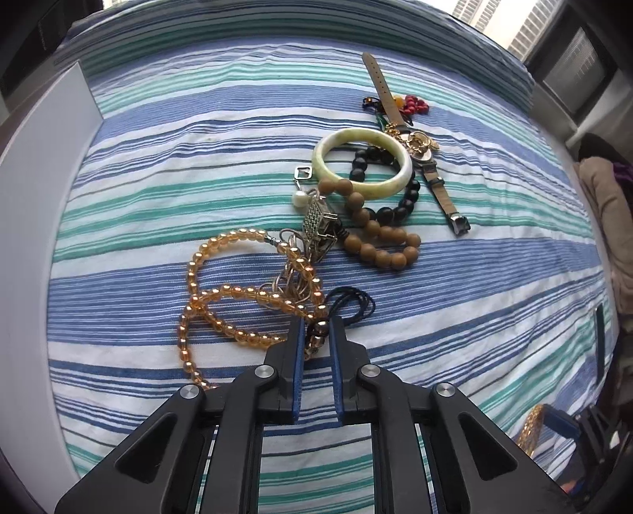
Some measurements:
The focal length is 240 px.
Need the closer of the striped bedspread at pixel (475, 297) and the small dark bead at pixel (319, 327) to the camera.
small dark bead
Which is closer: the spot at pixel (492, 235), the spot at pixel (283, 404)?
spot at pixel (283, 404)
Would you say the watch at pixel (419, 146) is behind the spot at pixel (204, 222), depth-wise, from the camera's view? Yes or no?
Yes
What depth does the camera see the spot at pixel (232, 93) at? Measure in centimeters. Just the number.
20
